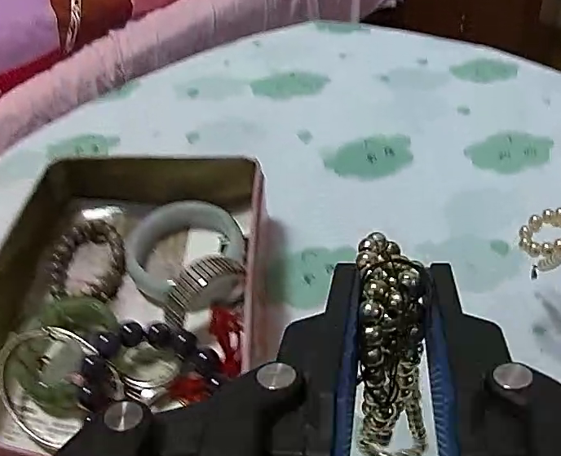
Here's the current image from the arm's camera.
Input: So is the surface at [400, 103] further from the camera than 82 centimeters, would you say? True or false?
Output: False.
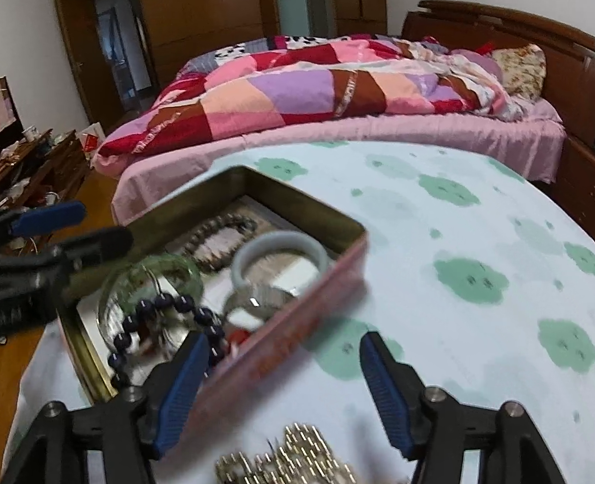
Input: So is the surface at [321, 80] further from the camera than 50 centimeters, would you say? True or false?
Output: True.
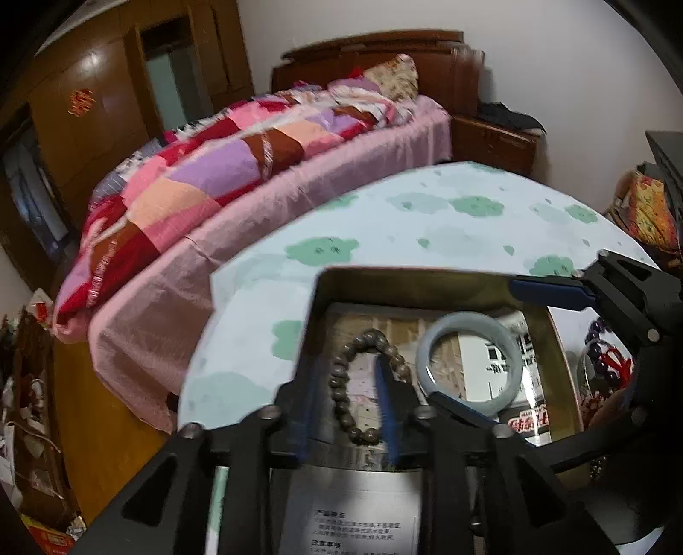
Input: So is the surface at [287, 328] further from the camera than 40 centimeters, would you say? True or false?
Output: False.
